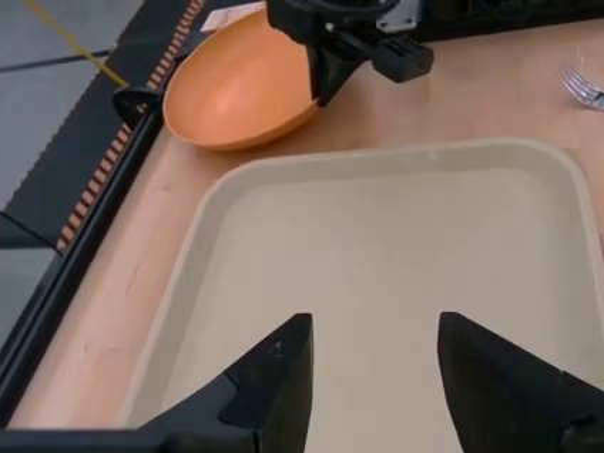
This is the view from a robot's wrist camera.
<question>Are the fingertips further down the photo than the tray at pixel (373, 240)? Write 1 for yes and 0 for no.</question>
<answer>1</answer>
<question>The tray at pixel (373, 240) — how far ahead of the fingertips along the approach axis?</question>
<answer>309 mm</answer>
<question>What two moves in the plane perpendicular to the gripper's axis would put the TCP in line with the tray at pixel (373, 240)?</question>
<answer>right: 25 mm, down: 71 mm</answer>
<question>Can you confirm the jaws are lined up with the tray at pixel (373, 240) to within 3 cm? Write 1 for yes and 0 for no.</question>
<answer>0</answer>
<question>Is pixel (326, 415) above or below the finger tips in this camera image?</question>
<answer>below</answer>
